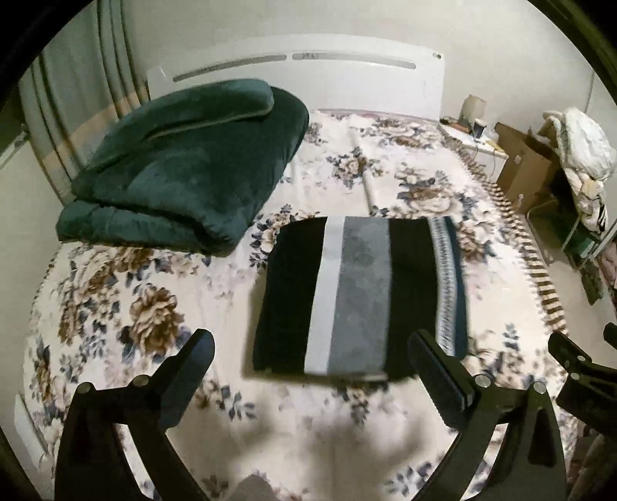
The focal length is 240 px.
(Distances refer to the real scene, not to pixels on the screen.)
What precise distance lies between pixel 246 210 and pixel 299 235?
0.632 feet

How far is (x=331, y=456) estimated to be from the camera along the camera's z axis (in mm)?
257

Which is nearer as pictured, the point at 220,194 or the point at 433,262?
the point at 433,262

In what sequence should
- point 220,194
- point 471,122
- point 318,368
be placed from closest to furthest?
1. point 318,368
2. point 220,194
3. point 471,122

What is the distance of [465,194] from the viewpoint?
1.984 feet

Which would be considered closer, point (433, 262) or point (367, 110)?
point (433, 262)

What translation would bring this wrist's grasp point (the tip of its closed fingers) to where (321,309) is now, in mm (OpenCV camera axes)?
(15, 24, 146)

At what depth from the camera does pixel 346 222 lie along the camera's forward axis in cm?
33.2

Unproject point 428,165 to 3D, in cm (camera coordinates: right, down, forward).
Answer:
(41.8, -33.1, 70.0)

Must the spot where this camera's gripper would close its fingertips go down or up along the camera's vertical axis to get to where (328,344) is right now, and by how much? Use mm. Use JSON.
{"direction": "down", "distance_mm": 62}

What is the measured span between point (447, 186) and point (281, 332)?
675 mm

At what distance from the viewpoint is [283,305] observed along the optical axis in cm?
29.2

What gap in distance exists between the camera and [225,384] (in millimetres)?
331

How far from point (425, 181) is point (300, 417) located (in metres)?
0.704

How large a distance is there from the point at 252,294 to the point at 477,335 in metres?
0.447

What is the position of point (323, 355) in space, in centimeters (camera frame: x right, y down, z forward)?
(1.7, 10.9, 25.3)

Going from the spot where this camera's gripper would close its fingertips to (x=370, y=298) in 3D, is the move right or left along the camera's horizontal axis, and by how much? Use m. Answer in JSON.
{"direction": "right", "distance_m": 0.074}

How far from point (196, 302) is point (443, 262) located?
43.2 centimetres

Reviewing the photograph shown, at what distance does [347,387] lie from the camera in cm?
32.6

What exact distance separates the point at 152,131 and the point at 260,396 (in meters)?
0.744

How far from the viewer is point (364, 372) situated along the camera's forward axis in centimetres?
24.1

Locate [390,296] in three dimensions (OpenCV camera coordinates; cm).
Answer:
(9.9, 4.3, 27.0)

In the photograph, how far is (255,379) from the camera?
1.115ft

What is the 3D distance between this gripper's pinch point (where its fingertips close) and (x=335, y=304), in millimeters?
150

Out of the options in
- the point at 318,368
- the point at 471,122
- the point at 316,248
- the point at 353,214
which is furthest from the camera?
the point at 471,122

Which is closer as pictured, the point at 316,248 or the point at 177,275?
the point at 316,248

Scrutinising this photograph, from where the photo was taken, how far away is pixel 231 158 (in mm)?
485
